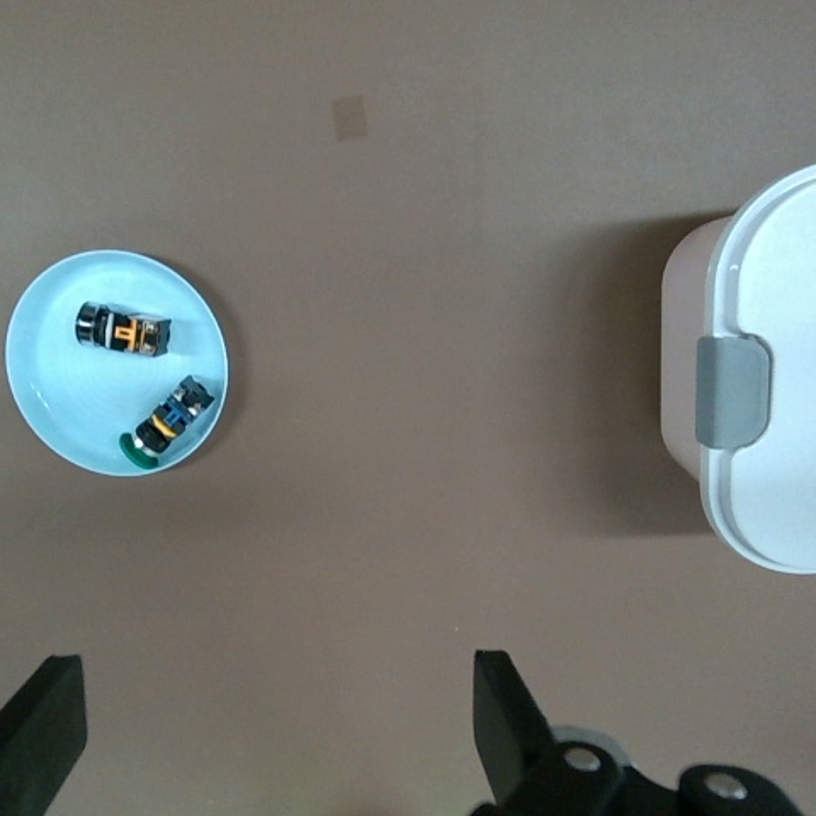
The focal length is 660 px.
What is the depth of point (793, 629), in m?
0.556
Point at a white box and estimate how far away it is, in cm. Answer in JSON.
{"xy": [794, 374], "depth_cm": 36.3}
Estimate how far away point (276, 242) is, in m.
0.520
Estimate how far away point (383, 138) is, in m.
0.496
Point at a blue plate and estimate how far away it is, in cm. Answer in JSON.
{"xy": [48, 398], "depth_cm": 56.3}
